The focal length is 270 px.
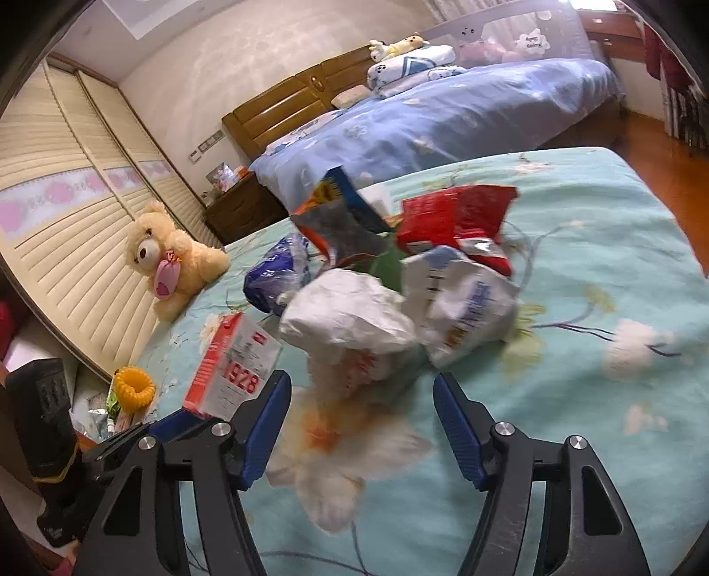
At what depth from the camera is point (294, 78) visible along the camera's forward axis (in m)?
1.682

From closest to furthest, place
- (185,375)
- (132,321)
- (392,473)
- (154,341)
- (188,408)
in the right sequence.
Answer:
1. (392,473)
2. (188,408)
3. (185,375)
4. (154,341)
5. (132,321)

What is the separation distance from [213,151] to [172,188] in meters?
0.544

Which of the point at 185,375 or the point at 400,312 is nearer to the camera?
the point at 400,312

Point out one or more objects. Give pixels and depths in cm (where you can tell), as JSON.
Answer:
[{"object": "floral sheet", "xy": [598, 421]}, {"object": "crumpled white paper", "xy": [349, 317], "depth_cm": 11.0}]

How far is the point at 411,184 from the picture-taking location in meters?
0.301

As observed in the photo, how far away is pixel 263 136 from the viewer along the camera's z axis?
72.60 inches

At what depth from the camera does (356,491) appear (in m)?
0.114

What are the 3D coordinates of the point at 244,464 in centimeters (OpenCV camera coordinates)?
(-3.4, 4.7, 6.5)

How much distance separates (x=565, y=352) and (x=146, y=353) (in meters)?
0.655

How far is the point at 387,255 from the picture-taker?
15.4 centimetres

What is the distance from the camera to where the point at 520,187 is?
0.658ft

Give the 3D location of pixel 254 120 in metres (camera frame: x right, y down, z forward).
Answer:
(-0.865, -1.507, 1.750)

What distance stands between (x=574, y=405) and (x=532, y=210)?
15.4cm

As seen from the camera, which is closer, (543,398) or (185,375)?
(543,398)

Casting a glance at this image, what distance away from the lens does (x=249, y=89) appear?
1.622m

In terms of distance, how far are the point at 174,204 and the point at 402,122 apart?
5.423 feet

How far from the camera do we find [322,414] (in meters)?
0.157
